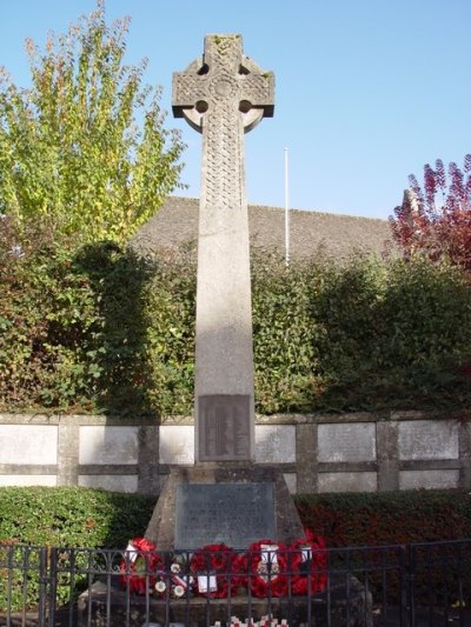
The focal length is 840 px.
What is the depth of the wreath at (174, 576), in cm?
609.0
